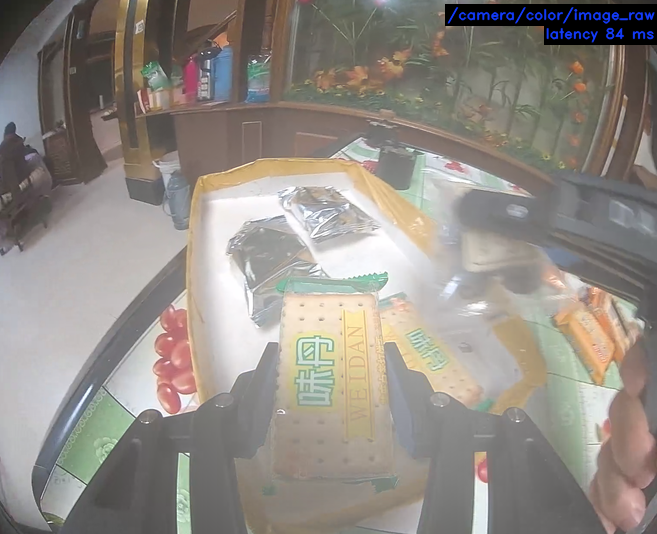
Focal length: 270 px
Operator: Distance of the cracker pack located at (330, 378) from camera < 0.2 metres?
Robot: Yes.
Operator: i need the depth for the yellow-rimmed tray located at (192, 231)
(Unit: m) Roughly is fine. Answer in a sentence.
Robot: The camera is separated from the yellow-rimmed tray located at (192, 231) by 0.18 metres.
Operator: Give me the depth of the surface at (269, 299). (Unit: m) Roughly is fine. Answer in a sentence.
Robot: Measured from the camera, the surface at (269, 299) is 0.16 metres away.
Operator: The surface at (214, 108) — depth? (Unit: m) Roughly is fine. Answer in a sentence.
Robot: The depth of the surface at (214, 108) is 1.11 metres.
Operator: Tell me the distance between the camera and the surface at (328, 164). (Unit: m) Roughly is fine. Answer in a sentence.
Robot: The depth of the surface at (328, 164) is 0.29 metres.
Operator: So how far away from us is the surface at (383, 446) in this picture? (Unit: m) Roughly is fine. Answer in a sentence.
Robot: The surface at (383, 446) has a depth from the camera of 0.08 metres.
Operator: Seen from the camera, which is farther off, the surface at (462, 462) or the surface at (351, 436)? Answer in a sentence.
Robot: In terms of distance to the camera, between the surface at (462, 462) and the surface at (351, 436) the larger belongs to the surface at (351, 436).
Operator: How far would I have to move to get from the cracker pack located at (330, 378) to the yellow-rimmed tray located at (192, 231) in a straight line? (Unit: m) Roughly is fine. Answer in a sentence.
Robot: The segment joining the cracker pack located at (330, 378) and the yellow-rimmed tray located at (192, 231) has a length of 0.15 metres.
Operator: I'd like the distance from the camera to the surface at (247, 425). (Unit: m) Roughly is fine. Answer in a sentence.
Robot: In camera coordinates, the surface at (247, 425) has a depth of 0.07 metres.
